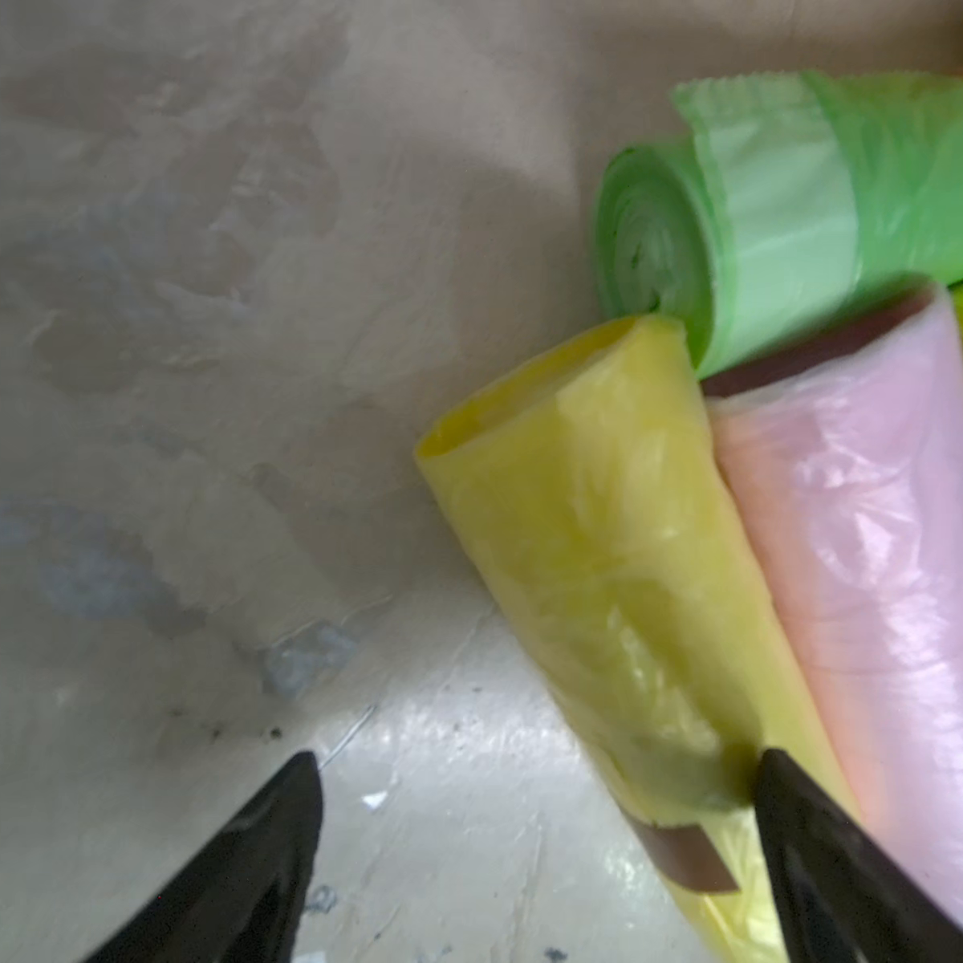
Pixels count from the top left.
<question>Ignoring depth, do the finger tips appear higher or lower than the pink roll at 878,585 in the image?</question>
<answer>lower</answer>
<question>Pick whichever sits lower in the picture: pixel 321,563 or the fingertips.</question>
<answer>the fingertips</answer>
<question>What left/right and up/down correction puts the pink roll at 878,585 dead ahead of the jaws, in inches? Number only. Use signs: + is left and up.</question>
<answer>(-2.4, 1.1)</answer>
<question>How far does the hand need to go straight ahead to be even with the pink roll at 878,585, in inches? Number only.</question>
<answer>0.6</answer>
